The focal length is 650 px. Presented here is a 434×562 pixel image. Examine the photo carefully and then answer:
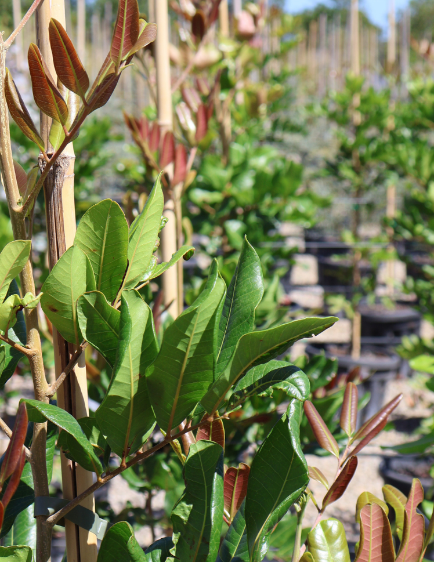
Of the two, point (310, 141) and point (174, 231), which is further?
point (310, 141)

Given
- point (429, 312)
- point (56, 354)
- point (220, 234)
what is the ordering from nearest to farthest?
point (56, 354), point (220, 234), point (429, 312)

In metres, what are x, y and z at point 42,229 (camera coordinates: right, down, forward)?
(-0.76, -0.22, 2.81)

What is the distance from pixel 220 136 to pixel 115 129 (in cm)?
1002

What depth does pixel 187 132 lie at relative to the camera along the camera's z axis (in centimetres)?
154

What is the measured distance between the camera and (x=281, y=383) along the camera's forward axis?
0.49m

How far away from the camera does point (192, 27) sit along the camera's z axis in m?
1.64

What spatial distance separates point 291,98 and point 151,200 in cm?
774

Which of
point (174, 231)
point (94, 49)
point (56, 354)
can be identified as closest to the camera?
point (56, 354)

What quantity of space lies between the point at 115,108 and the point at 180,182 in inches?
438

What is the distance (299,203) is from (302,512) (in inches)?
67.0

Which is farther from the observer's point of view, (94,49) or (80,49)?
(94,49)

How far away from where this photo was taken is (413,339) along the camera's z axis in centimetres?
354

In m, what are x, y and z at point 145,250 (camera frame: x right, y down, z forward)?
(-0.06, -0.02, 0.52)

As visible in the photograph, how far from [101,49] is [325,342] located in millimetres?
13438

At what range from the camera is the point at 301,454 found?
0.46 m

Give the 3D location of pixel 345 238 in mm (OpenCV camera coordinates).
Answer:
(836, -275, 4323)

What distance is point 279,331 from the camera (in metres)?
0.46

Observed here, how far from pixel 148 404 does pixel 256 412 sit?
82cm

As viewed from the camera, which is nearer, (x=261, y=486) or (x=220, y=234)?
(x=261, y=486)

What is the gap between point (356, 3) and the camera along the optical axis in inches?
173

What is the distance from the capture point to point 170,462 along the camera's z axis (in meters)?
1.28

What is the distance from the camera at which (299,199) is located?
2.18 m
